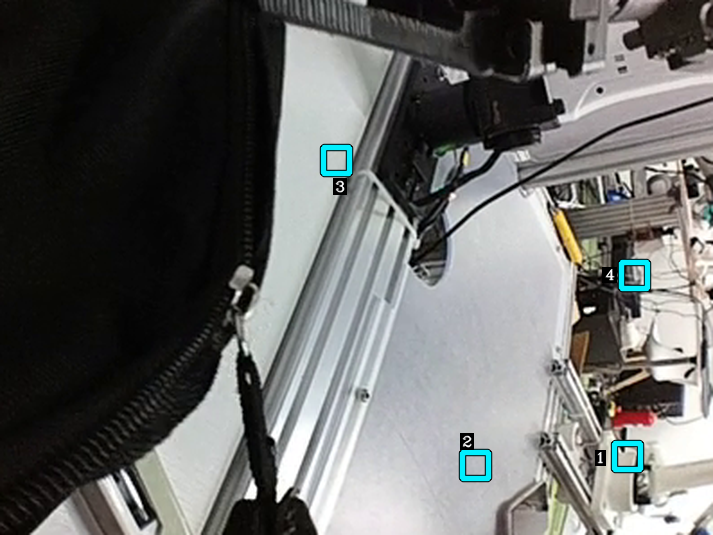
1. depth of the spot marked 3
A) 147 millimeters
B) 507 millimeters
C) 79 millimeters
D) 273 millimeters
B
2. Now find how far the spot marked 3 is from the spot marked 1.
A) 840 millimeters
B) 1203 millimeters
A
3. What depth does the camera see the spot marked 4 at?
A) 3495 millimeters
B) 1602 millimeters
A
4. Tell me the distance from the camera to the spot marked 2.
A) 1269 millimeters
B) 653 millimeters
B
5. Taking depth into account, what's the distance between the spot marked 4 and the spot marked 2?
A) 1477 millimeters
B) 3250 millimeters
B
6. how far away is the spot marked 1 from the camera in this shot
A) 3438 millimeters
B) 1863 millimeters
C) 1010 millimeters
C
